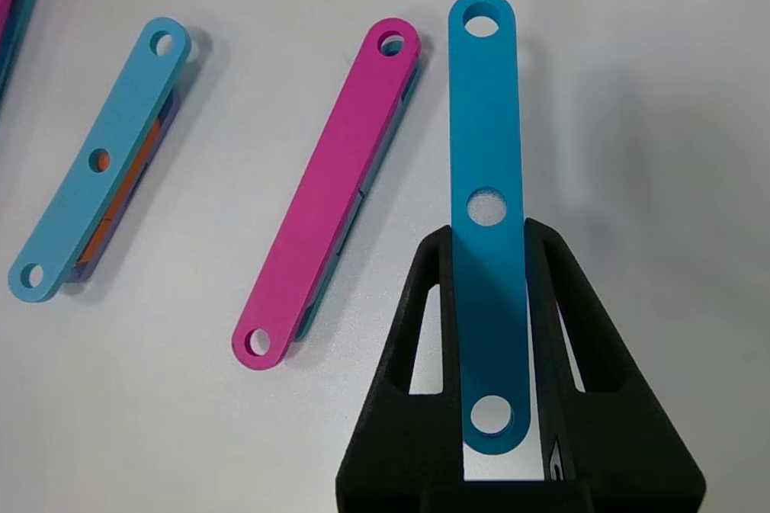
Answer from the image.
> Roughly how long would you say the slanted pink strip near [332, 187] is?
~129 millimeters
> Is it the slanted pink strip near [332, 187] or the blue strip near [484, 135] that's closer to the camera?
the blue strip
